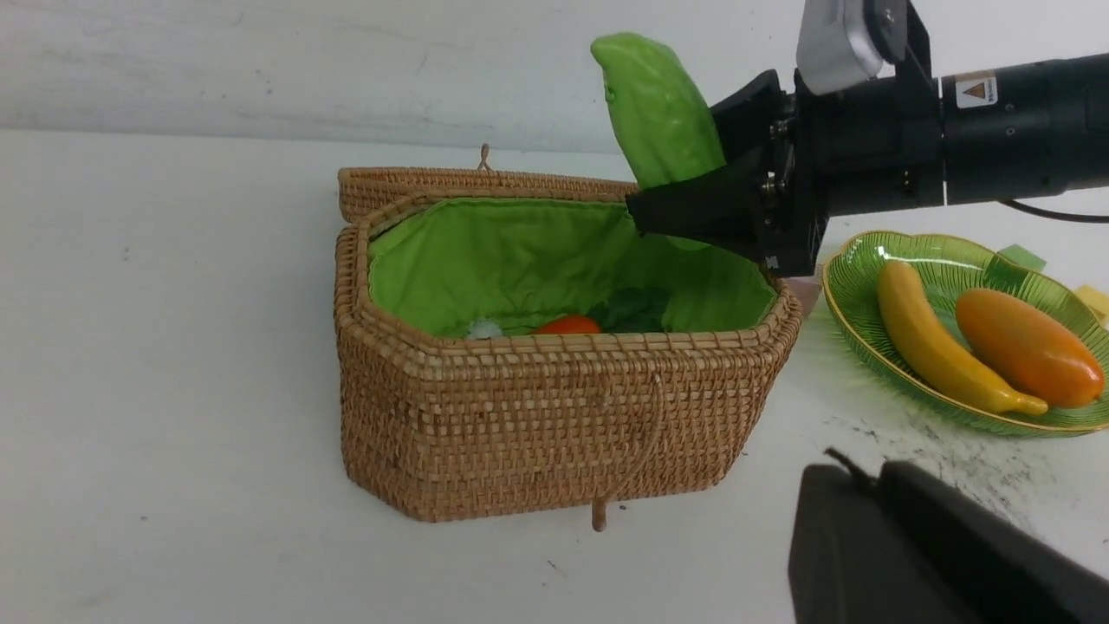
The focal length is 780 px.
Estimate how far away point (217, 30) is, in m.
0.682
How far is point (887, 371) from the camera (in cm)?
59.9
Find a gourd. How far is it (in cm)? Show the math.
Location: (663, 113)
Opposite edges: (611, 119), (698, 90)
Span in pixels = √((698 − 611)² + (119 − 90)²) = 92 px
True span ≈ 4.5 cm
Distance from the camera = focal length × true span ÷ span in pixels = 780 × 4.5 ÷ 92 = 38.2 cm
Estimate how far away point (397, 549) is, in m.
0.432
